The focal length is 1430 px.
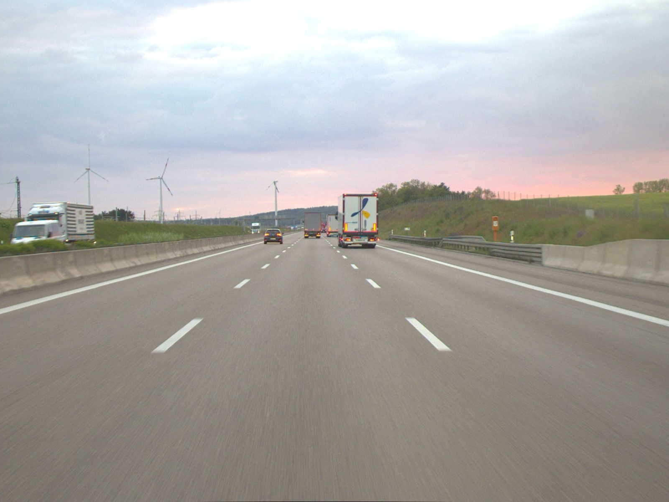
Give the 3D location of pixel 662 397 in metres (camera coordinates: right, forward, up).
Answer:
(2.88, 12.60, -1.27)

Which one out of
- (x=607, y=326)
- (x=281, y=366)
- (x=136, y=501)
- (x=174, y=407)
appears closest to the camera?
(x=136, y=501)

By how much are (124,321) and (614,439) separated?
43.0 feet

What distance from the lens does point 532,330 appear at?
20.6 metres

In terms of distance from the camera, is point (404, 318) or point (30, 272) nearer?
point (404, 318)

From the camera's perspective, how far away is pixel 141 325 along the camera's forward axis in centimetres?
2091

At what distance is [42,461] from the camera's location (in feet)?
29.3

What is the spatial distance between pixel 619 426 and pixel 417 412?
5.30ft

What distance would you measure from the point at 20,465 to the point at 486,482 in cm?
288

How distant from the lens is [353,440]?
10.0m

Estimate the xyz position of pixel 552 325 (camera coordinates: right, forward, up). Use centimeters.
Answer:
(327, 2152, -111)

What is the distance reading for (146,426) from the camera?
1065 centimetres

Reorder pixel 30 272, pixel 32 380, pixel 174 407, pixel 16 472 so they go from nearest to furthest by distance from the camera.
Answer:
pixel 16 472 < pixel 174 407 < pixel 32 380 < pixel 30 272

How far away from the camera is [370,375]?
1432 centimetres

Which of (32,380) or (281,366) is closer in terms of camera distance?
(32,380)

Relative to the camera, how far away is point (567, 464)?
355 inches

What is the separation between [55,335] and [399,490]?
11.7 meters

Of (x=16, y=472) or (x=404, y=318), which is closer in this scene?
(x=16, y=472)

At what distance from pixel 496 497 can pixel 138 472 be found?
2.20m

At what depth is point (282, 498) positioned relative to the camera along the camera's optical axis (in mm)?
7843

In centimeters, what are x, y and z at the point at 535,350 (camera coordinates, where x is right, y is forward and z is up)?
(240, 1709, -118)

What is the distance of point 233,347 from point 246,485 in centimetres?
922

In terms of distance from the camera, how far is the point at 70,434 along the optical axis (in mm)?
10109
